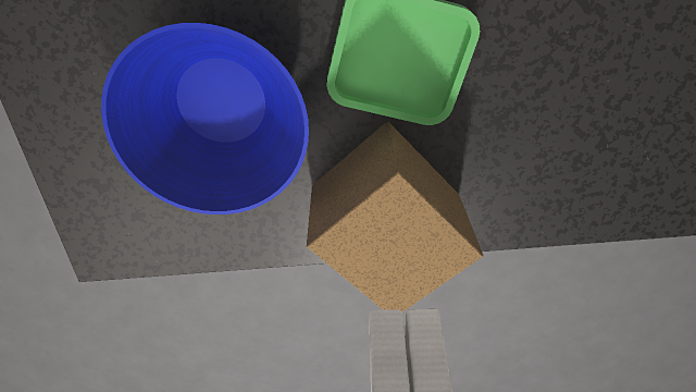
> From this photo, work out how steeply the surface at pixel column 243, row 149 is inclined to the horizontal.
53 deg.
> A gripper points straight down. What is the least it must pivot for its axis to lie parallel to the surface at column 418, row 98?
90 deg.
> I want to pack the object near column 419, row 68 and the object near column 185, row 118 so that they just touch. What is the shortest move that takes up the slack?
32 mm.
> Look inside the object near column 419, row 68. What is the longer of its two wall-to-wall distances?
88 mm.
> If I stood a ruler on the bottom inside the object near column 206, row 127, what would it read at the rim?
53 mm.
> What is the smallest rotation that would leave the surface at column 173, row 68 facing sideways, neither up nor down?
37 deg.
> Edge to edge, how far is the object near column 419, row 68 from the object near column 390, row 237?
9 mm.
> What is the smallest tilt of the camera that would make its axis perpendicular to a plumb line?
60 deg.
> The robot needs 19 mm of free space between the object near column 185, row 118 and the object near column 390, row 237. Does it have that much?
Yes.
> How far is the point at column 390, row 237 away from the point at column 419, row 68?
133 mm.
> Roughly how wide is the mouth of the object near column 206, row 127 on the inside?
138 mm.
